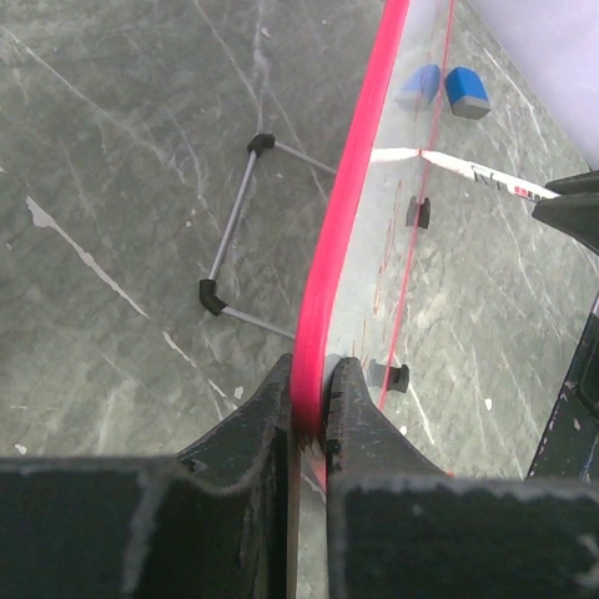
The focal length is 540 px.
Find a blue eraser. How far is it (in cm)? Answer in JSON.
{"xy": [466, 92], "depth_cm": 57.7}
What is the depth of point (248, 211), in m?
0.40
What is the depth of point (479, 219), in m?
0.56
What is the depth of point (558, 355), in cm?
57.1
